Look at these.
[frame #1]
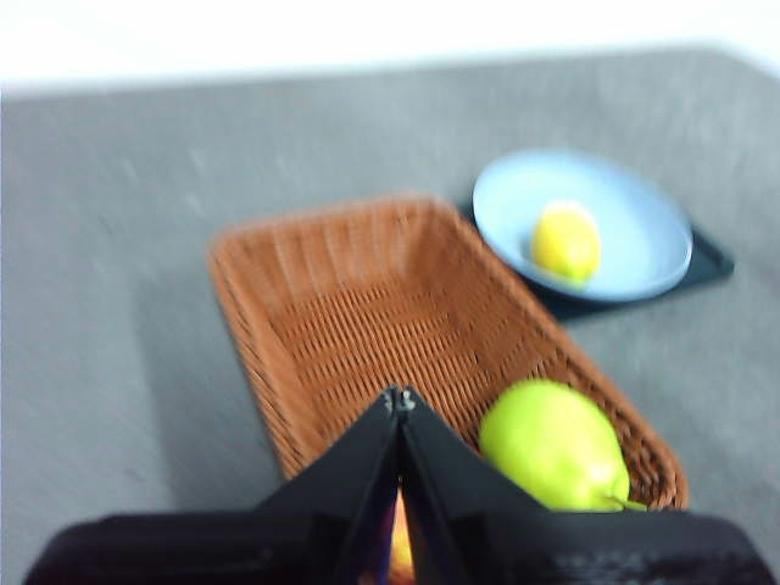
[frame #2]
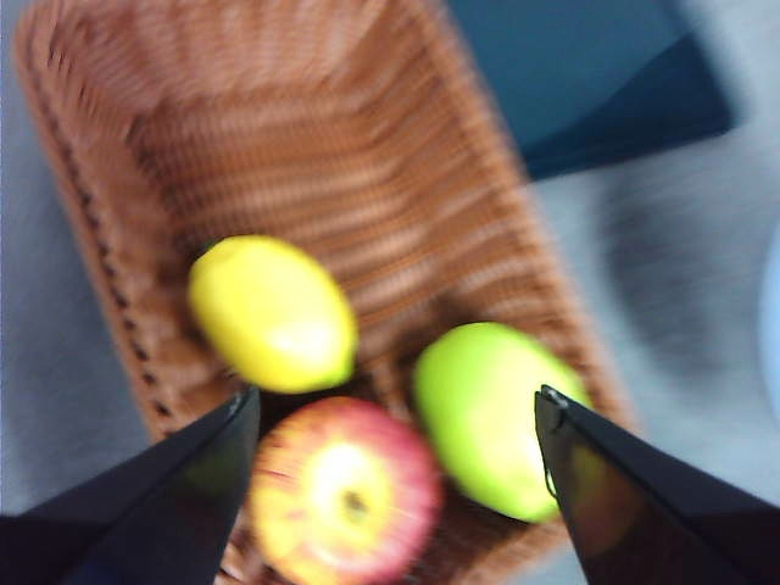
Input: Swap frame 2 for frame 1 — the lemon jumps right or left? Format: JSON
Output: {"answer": "right"}
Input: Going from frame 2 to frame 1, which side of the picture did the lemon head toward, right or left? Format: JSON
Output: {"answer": "right"}
